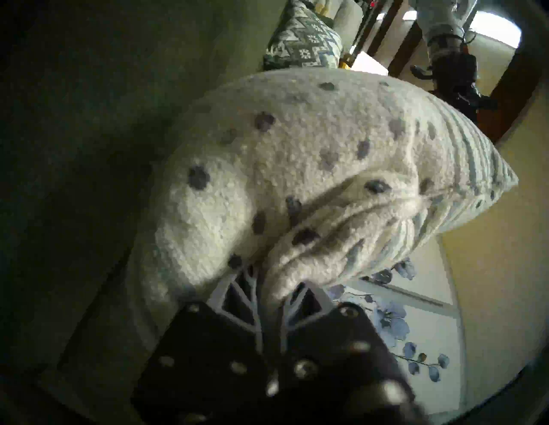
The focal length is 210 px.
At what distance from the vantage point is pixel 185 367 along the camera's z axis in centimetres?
5.2

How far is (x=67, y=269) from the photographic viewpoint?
0.973 ft

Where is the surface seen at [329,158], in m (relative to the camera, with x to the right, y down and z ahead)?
(0.028, -0.025, 0.098)

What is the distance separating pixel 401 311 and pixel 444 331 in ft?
1.244

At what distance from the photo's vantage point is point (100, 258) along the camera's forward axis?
0.382 m

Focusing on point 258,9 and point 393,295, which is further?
point 393,295

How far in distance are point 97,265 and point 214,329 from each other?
46.4 cm

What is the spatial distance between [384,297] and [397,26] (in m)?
6.910

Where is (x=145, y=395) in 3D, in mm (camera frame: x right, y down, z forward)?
(-33, 48, 43)

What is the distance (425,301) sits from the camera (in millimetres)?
1182

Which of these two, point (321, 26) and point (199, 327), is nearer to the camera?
point (199, 327)

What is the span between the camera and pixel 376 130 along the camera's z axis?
10.0 cm

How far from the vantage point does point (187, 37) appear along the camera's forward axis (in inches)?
12.60

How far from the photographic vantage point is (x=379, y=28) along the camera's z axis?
205.46 inches

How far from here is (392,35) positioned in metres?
4.594

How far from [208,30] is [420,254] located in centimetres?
177.9

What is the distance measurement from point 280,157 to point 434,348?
5.030 feet

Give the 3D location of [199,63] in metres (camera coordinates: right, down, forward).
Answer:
(-0.150, -0.311, 0.403)

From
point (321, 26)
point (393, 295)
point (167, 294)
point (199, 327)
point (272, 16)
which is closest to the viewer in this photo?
point (199, 327)

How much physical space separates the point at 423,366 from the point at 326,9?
2.838 metres

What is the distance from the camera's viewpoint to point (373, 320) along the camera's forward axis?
101.6 cm

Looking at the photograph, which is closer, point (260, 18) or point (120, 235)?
point (120, 235)

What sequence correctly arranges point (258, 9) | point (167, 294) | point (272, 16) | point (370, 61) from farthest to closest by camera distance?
point (370, 61) > point (272, 16) > point (258, 9) > point (167, 294)
